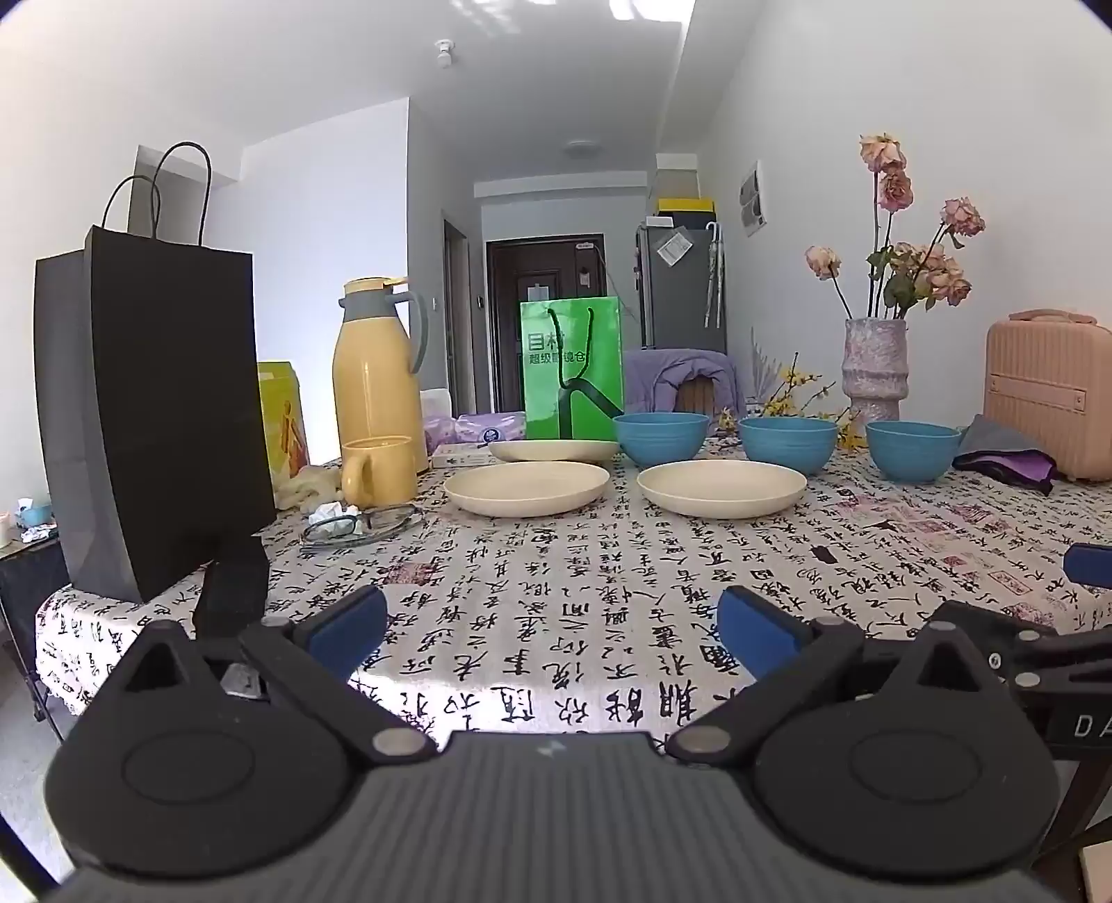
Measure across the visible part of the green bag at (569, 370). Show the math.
Physical span ≈ 16.4 cm
Edges: (523, 372), (621, 368)
Span in pixels = √((621 − 523)² + (372 − 368)²) = 98 px
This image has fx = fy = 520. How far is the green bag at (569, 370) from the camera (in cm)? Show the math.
Depth = focal length × physical span ÷ span in pixels = 520 × 16.4 ÷ 98 = 87.0 cm
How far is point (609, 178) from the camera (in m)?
4.282
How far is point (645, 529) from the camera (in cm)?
49.2
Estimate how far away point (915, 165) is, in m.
0.929
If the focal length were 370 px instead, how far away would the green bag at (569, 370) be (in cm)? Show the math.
Depth = focal length × physical span ÷ span in pixels = 370 × 16.4 ÷ 98 = 61.9 cm
